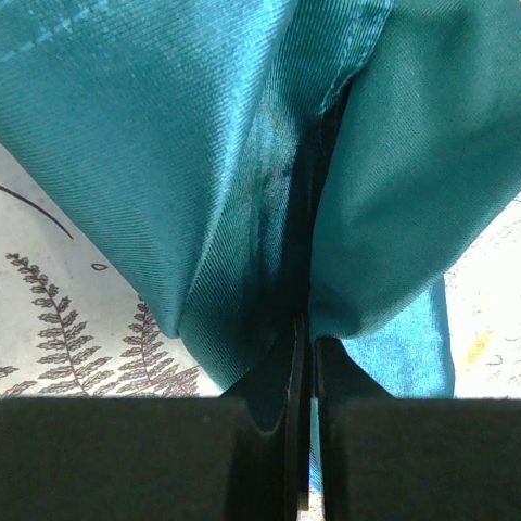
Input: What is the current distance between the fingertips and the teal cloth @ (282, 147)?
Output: Looks like 6 centimeters.
